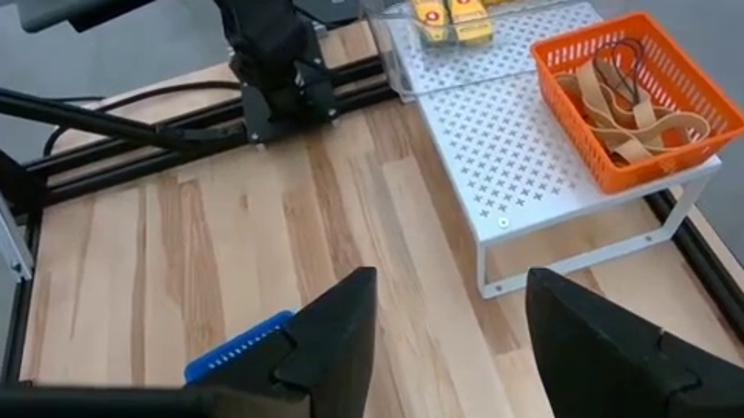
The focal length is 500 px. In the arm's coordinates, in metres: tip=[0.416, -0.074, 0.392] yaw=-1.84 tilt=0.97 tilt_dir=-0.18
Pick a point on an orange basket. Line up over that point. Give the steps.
Orange basket: pixel (679, 88)
Going straight down, the gripper lands: below the image
Offset right in the image ≈ 0.196 m
Offset up in the image ≈ 0.279 m
Image right, in the arm's axes = (cos(yaw), sin(yaw)) = (cos(-1.84), sin(-1.84)) = (-0.266, -0.964)
Image up, in the arm's axes = (-sin(yaw), cos(yaw)) = (0.964, -0.266)
Move = offset right · image right + offset up · image up = 0.196 · (-0.266, -0.964) + 0.279 · (0.964, -0.266) = (0.217, -0.263) m
New position = tip + move = (0.416, -0.074) + (0.217, -0.263) = (0.633, -0.337) m
Distance to move = √(0.217² + (-0.263)²) = 0.341 m
Lined up already (within 0.02 m)? 0.341 ≥ 0.02, so no
